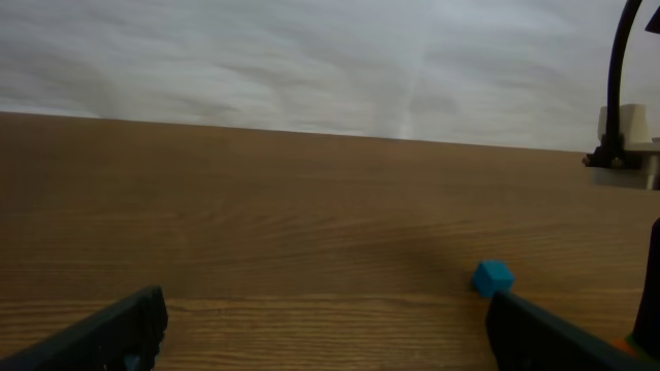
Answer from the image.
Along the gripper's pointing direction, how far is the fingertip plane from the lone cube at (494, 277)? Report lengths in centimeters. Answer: roughly 19.8cm
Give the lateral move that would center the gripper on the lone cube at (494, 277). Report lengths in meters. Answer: right by 0.161m
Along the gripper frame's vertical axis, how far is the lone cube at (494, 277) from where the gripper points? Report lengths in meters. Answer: down by 0.158m
